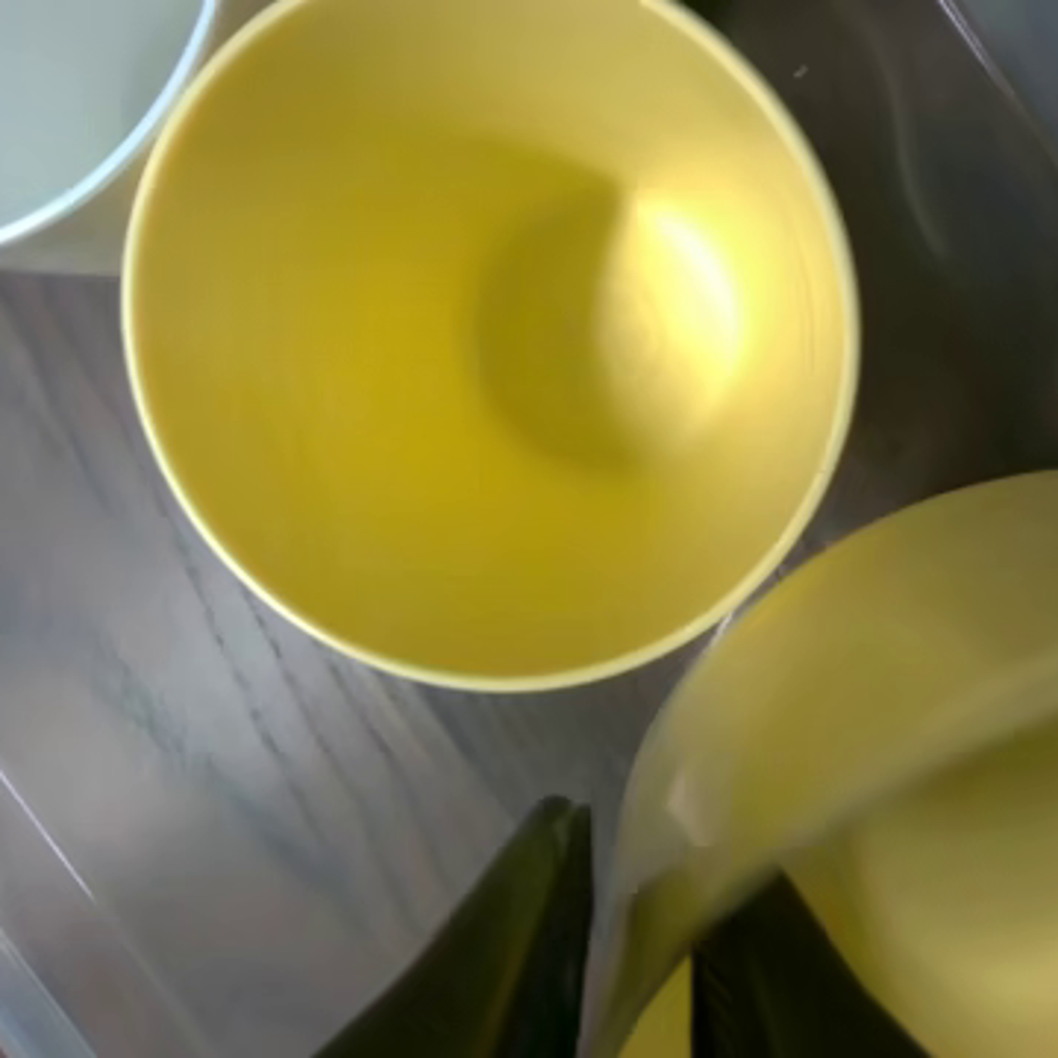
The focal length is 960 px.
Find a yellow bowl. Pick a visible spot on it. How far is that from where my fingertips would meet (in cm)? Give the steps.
Where the fingertips would meet: at (627, 875), depth ≈ 9.5 cm
Yellow bowl: at (492, 312), depth ≈ 17.4 cm
Forward = object depth - fingertip depth = 17.4 - 9.5 = 7.9 cm
Right of the fingertips ≈ -2.5 cm
Down from the fingertips ≈ -7.4 cm
Distance = √(forward² + right² + down²) = √(7.9² + (-2.5)² + (-7.4)²) = 11.1 cm
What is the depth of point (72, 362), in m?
0.193
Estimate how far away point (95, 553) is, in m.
0.198
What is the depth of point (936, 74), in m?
0.169
